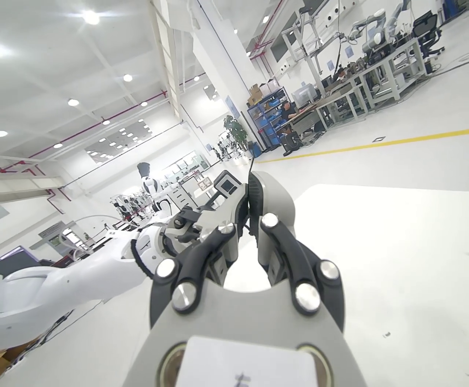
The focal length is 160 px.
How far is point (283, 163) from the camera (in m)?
3.71
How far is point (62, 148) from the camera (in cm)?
576.9
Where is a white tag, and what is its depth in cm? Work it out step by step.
Pixel: (210, 362)
Edge pixels: (182, 361), (313, 361)
Size in the image = 313 − 182 = 131 px
True size ≈ 3.7 cm
Depth = focal length × true size / size in the image = 160 × 3.7 / 131 = 4.5 cm
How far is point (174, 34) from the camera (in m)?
4.40
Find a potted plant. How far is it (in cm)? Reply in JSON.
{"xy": [232, 125], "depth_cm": 530.7}
